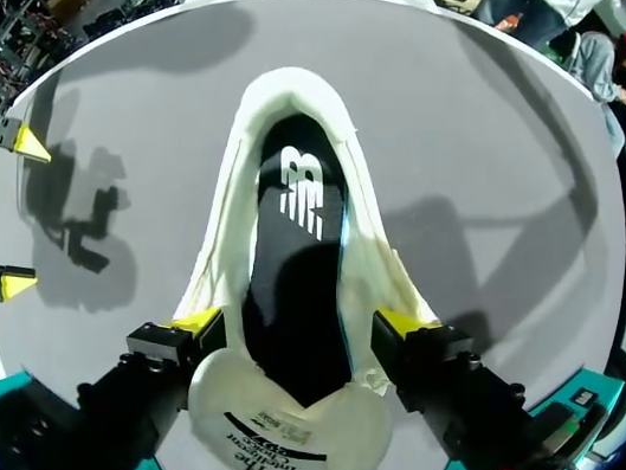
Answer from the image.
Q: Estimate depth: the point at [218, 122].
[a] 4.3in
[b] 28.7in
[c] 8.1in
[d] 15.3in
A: c
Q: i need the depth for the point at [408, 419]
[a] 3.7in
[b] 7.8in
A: b
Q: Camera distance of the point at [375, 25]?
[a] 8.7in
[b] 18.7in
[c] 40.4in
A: a
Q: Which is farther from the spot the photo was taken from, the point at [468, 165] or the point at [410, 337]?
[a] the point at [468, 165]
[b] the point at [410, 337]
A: a
